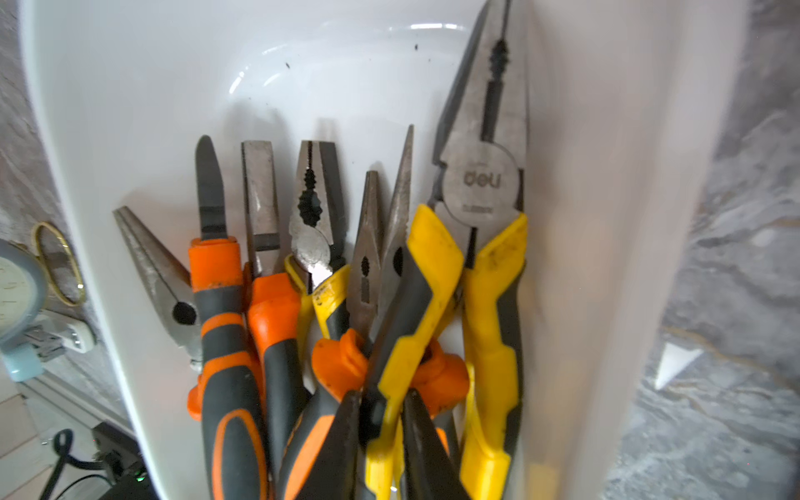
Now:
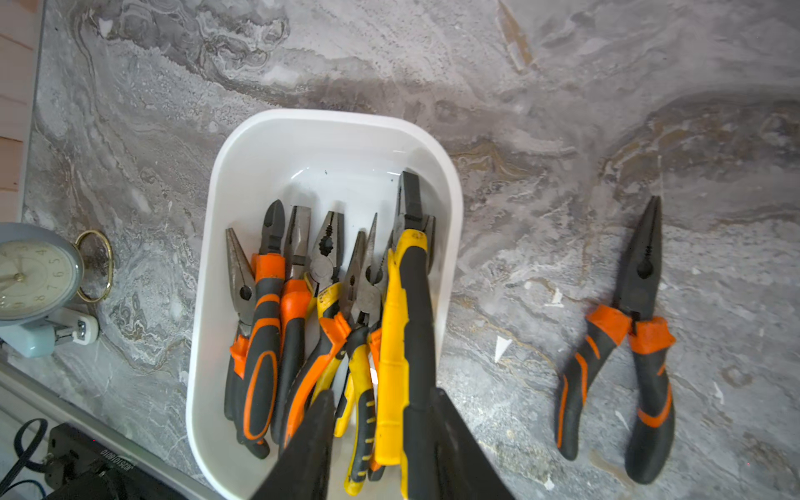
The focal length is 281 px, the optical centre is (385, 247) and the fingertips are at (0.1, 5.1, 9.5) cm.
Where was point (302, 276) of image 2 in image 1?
[280, 265]
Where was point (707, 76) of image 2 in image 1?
out of view
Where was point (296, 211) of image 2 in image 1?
[244, 151]
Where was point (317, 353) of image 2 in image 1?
[316, 410]
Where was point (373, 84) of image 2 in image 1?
out of view
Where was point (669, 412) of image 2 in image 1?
out of view
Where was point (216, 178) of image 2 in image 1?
[46, 124]
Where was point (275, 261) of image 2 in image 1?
[217, 256]
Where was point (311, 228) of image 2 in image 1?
[278, 180]
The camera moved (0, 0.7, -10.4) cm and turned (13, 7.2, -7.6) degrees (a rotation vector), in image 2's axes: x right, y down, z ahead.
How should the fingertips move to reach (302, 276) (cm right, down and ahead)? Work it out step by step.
Same point in image 1: (280, 265)
Lens distortion: small
With the camera's turn undone = (280, 265) rotated by (-13, -7.2, 7.6) degrees = (227, 316)
Parallax in x = 227 - 302 = -75 px
Pixels from centre = 227 - 385 = -158 px
Depth = (focal length * move right - pixels from centre * move ahead) / parallax = (281 * 0 - (-158) * (-10.4)) / (-75) = (0 - 1643.2) / (-75) = -1643.2 / (-75) = 21.9 cm
Right of the camera: about -6.5 cm
Down from the camera: about 2.1 cm
Offset = (right, down, depth) - fingertips = (-6.5, 2.1, 21.9) - (0.1, 5.1, 9.5) = (-6.6, -3.0, 12.4) cm
Would the fingertips close on that exact spot? no
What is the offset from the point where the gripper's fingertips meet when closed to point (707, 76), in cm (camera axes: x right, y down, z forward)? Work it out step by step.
Same point in image 1: out of view, so can't triangulate
Depth: about 17.0 cm
Right of the camera: about 19.6 cm
Down from the camera: about -9.7 cm
Offset = (right, down, depth) - fingertips = (19.6, -9.7, 17.0) - (0.1, 5.1, 9.5) = (19.5, -14.8, 7.5) cm
Would the fingertips close on that exact spot? no
